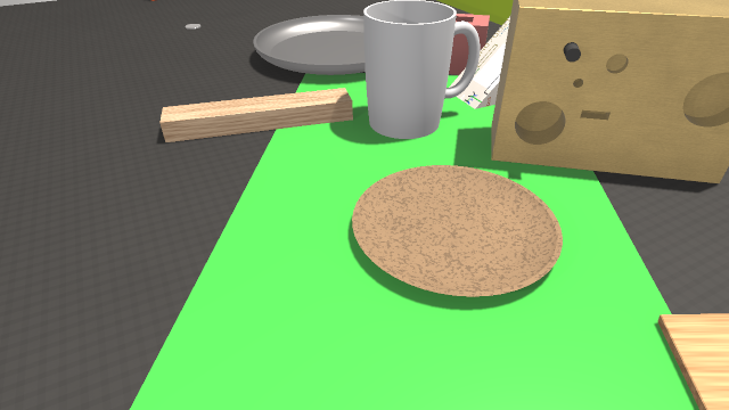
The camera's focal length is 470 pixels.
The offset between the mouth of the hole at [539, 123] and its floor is 2.3 cm.
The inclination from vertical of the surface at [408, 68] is 2 deg.
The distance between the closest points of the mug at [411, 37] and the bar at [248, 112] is 1.4 cm.
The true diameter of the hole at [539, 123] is 3.7 cm.
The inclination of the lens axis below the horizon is 37 deg.
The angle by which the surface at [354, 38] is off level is 0 deg.
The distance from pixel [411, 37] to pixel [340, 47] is 26.2 cm.
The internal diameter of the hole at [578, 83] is 0.7 cm.
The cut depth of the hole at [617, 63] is 0.5 cm.
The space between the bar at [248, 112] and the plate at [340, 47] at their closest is 5.6 cm.
